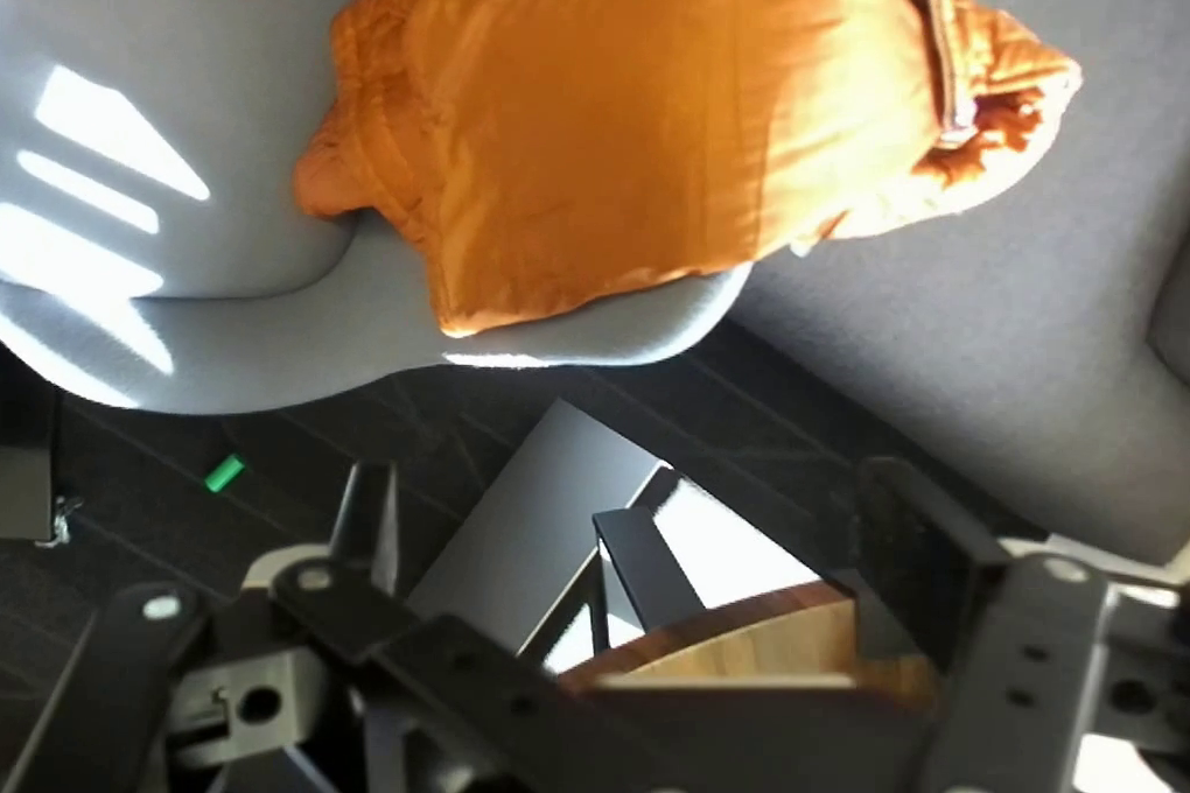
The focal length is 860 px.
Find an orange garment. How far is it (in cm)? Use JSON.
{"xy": [628, 130], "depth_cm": 55.8}
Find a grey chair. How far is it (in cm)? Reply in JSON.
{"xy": [279, 350], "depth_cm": 91.3}
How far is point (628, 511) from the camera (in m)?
0.770
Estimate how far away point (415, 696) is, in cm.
8.8
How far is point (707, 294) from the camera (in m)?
0.567
